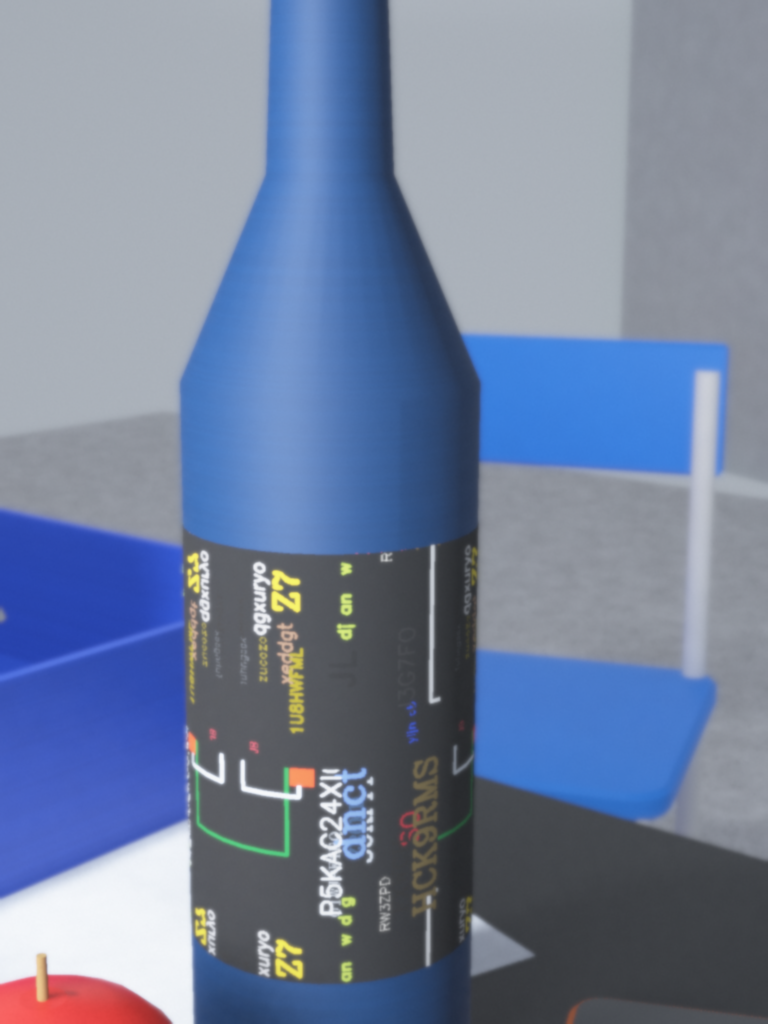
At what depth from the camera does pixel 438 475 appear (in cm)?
39.5

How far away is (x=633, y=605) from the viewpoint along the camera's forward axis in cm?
397.2

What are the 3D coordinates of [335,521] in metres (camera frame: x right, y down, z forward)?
(-0.011, 0.002, 0.386)

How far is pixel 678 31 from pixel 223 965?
18.416 ft

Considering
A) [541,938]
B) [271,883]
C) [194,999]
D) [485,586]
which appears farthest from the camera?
[485,586]

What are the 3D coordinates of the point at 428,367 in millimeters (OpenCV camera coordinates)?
(11, -34, 391)

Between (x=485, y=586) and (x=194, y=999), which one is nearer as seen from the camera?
(x=194, y=999)

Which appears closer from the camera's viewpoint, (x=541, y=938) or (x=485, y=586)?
(x=541, y=938)

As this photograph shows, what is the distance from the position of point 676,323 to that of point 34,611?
5213 mm

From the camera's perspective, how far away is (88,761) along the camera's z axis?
0.570 meters

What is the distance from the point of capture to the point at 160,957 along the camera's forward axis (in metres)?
0.508

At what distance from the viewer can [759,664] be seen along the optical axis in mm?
3517

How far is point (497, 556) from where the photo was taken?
4.449 meters

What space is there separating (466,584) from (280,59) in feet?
0.441

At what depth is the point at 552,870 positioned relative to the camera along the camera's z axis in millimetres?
572

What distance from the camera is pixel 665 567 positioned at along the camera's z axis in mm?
4339

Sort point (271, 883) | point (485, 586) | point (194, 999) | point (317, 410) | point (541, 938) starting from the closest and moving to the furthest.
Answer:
point (317, 410)
point (271, 883)
point (194, 999)
point (541, 938)
point (485, 586)

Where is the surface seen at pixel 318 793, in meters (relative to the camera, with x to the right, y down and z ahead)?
(-0.016, 0.068, 0.400)

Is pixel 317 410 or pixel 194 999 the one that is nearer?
pixel 317 410

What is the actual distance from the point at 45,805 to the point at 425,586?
0.713ft

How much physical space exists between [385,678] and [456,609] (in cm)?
2.6

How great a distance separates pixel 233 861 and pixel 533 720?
55.03 inches

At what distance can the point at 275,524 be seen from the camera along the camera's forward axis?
388 millimetres
